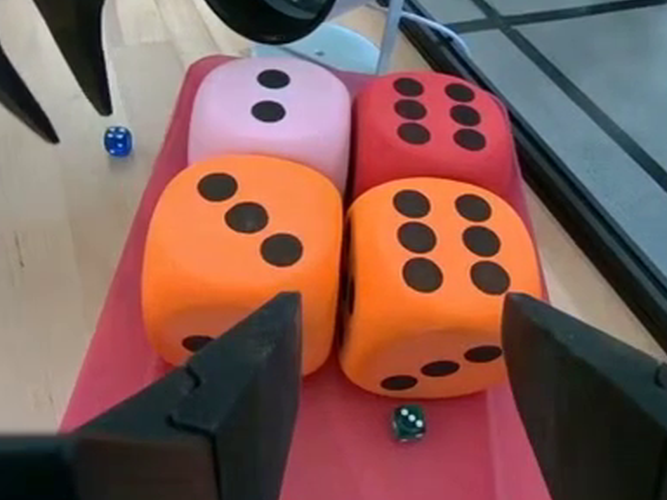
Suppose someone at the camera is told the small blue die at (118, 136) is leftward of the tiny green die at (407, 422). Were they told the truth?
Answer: Yes
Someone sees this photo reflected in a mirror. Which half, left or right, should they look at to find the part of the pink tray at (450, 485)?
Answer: Left
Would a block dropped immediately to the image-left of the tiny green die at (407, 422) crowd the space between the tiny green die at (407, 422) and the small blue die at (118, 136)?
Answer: Yes
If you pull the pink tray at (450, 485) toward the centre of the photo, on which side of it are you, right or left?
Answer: Left
